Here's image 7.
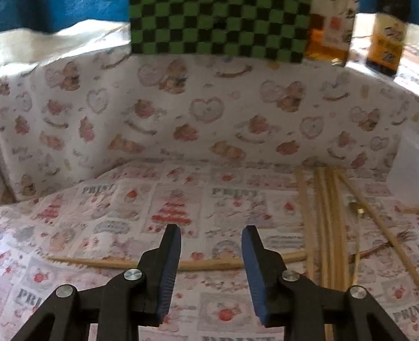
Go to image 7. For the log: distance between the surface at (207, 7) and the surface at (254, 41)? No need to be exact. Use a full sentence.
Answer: The surface at (207, 7) and the surface at (254, 41) are 0.06 m apart.
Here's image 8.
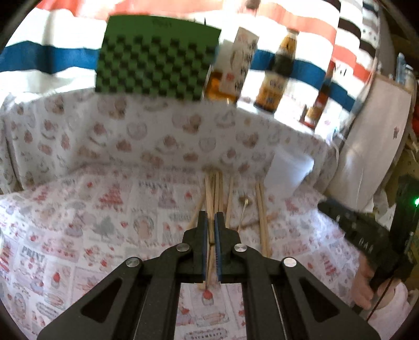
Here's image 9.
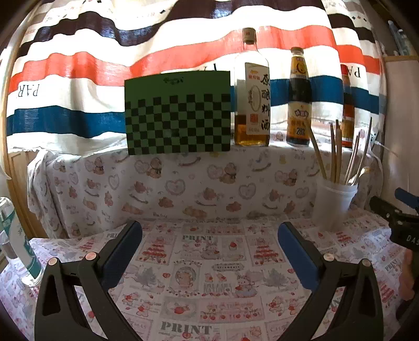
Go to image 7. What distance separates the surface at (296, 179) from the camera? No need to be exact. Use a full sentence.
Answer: The distance between the lens and the surface at (296, 179) is 0.29 m.
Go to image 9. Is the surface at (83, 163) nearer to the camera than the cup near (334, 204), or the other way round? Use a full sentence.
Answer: Of the cup near (334, 204) and the surface at (83, 163), the shallower in depth is the cup near (334, 204).
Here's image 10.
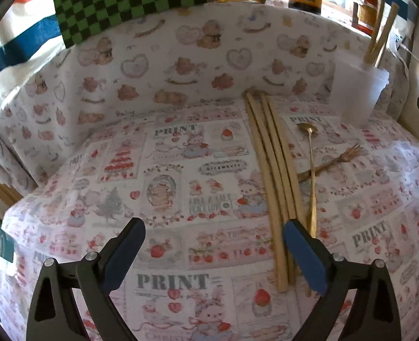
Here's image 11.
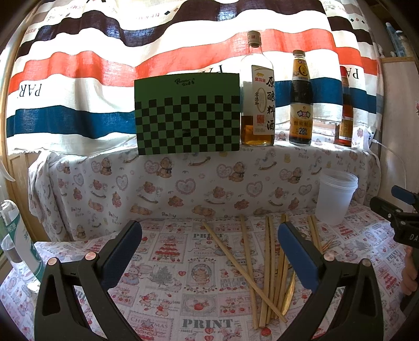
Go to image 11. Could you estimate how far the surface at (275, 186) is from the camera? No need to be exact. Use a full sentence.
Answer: Seen from the camera, the surface at (275, 186) lies at a depth of 0.32 m.
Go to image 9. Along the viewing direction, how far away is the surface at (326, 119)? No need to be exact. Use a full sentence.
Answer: From the look of it, the surface at (326, 119) is 0.27 m from the camera.
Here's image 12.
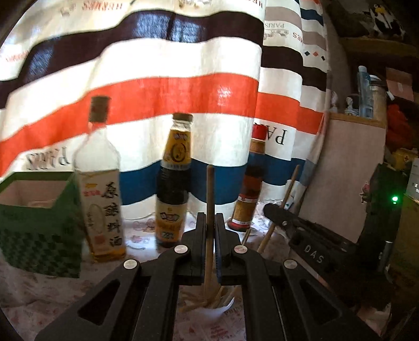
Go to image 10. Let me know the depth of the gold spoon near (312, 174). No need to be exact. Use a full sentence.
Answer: The distance between the camera and the gold spoon near (312, 174) comes out to 0.14 m.
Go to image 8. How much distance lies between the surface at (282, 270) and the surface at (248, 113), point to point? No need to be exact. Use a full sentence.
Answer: The distance from the surface at (282, 270) to the surface at (248, 113) is 0.29 m.
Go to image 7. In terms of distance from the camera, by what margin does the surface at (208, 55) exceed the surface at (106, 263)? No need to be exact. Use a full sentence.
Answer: The camera's distance to the surface at (208, 55) is greater than its distance to the surface at (106, 263) by 0.04 m.
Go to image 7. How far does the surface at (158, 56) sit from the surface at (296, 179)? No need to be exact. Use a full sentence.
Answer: The real-world distance between the surface at (296, 179) and the surface at (158, 56) is approximately 0.22 m.
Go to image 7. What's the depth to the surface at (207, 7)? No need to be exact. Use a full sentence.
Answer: The camera is separated from the surface at (207, 7) by 0.17 m.
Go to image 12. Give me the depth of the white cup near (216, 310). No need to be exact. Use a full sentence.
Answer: The white cup near (216, 310) has a depth from the camera of 0.20 m.
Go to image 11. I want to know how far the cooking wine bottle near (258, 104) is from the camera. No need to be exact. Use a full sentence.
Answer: The distance from the camera to the cooking wine bottle near (258, 104) is 0.27 m.
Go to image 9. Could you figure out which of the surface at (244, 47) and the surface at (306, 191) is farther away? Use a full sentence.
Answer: Between the surface at (244, 47) and the surface at (306, 191), the greater distance from the camera belongs to the surface at (306, 191).
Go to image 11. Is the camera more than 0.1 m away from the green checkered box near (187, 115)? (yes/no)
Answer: Yes.
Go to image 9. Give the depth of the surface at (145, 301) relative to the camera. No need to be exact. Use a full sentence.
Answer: The surface at (145, 301) lies at roughly 0.14 m from the camera.
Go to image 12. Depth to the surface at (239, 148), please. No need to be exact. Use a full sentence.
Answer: The image puts the surface at (239, 148) at a depth of 0.25 m.
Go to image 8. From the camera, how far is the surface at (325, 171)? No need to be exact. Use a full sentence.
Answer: The image puts the surface at (325, 171) at a depth of 0.49 m.
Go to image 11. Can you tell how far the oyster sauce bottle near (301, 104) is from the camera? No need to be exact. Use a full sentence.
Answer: From the lens, the oyster sauce bottle near (301, 104) is about 0.30 m away.
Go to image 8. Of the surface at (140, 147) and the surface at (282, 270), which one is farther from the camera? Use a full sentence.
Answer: Of the surface at (282, 270) and the surface at (140, 147), the one farther from the camera is the surface at (140, 147).
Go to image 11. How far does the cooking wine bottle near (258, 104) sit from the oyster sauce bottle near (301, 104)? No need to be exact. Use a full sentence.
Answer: The direct distance between the oyster sauce bottle near (301, 104) and the cooking wine bottle near (258, 104) works out to 0.13 m.
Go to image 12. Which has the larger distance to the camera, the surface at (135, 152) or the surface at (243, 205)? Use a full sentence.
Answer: Between the surface at (135, 152) and the surface at (243, 205), the more distant from the lens is the surface at (243, 205).
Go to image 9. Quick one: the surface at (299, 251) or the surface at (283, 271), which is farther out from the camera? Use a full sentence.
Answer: Of the surface at (283, 271) and the surface at (299, 251), the more distant from the viewpoint is the surface at (283, 271).
